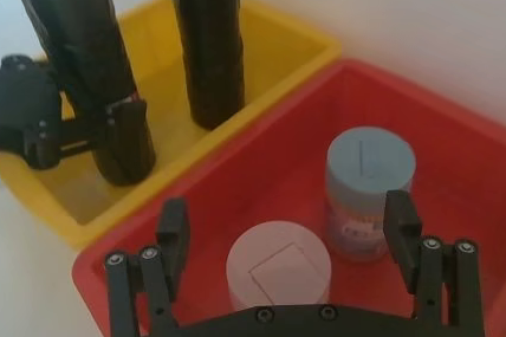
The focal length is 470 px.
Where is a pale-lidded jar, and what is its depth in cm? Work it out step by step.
Pixel: (279, 274)
Opposite edges: (226, 267), (330, 259)
Size in pixels = sqrt((330 - 226)^2 + (267 - 259)^2) = 104 px
Actual size: about 4.8 cm
Depth = focal length * actual size / size in pixels = 470 * 4.8 / 104 = 21.7 cm
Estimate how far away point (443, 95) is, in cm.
34.8
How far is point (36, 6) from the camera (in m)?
0.239
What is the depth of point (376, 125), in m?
0.347
